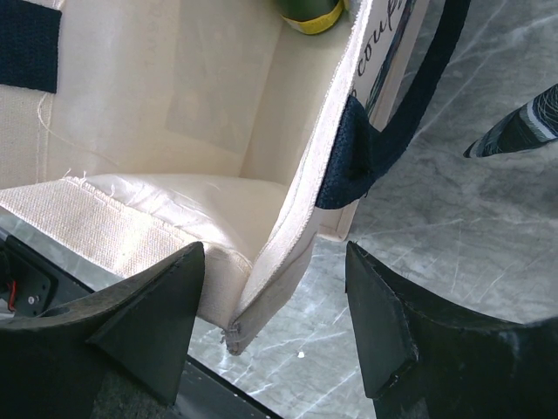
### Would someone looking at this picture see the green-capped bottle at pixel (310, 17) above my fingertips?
Yes.

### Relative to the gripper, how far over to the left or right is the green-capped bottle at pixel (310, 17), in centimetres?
Best guess: 2.7 cm right.

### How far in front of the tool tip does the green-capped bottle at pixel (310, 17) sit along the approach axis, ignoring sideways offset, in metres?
0.255 m or so.

